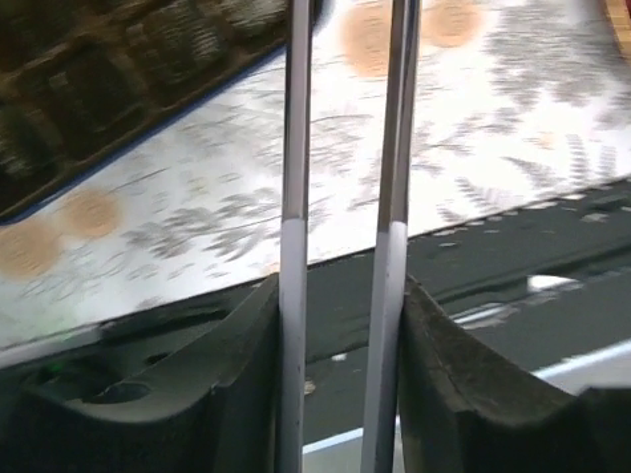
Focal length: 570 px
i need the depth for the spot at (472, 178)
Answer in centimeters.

About 32.7 centimeters

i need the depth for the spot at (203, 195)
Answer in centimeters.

About 30.9 centimeters

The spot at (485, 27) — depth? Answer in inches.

About 11.6 inches

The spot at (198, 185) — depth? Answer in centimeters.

About 30.7 centimeters

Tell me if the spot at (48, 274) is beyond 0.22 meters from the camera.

Yes

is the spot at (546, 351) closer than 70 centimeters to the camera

Yes

